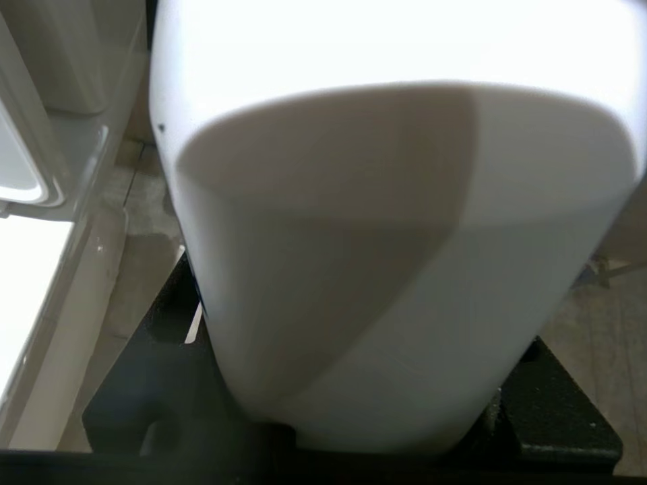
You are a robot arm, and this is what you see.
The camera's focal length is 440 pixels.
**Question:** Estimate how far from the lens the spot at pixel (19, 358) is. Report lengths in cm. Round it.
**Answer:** The camera is 29 centimeters from the spot at pixel (19, 358).

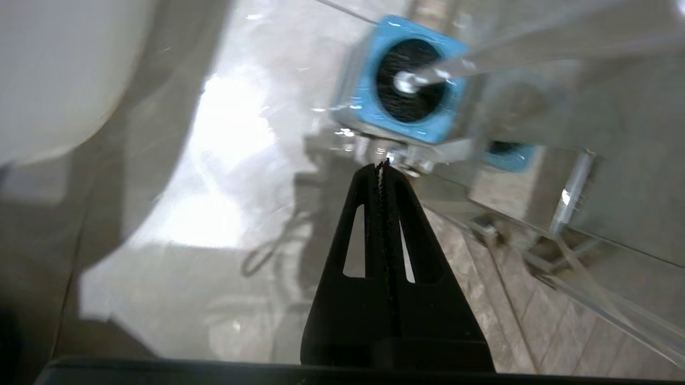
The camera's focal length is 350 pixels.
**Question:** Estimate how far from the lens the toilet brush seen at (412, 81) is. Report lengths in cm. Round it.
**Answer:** The camera is 32 centimeters from the toilet brush seen at (412, 81).

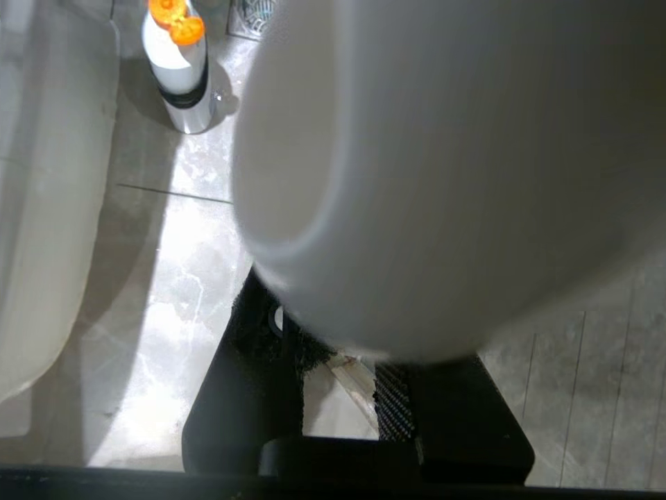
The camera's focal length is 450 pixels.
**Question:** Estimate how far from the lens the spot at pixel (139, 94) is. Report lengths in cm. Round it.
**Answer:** The camera is 62 centimeters from the spot at pixel (139, 94).

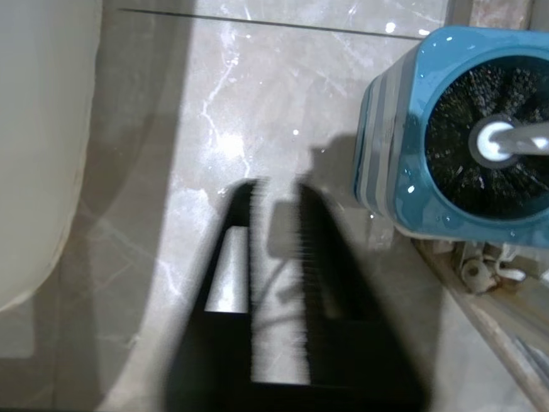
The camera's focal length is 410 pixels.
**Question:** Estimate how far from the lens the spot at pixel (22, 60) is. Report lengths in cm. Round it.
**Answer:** The camera is 28 centimeters from the spot at pixel (22, 60).

